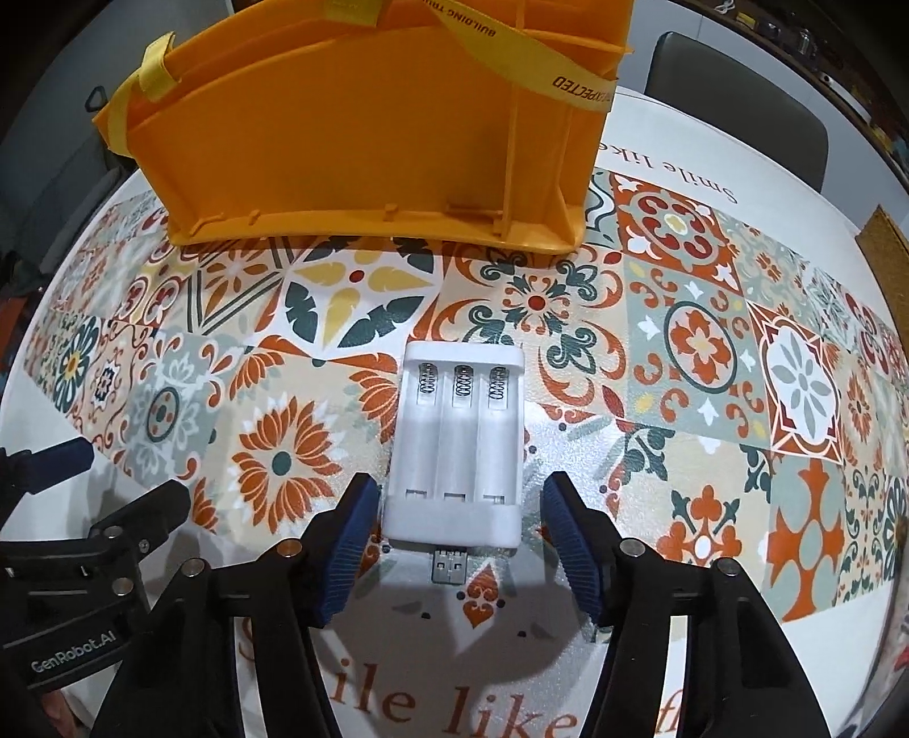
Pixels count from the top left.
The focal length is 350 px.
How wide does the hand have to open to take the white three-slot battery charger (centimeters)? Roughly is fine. 5
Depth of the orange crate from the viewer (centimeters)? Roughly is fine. 12
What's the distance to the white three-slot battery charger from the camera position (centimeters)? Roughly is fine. 13
